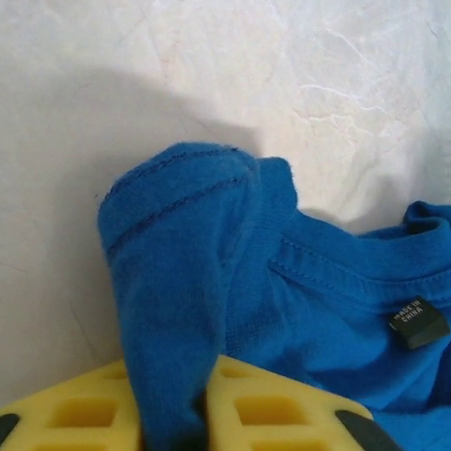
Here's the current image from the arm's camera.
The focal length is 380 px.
Question: What width must the gripper clear to close on the small black label? Answer in mm.
Answer: about 16 millimetres

Question: Distance of the small black label from the lens? Answer in mm.
Answer: about 124 millimetres

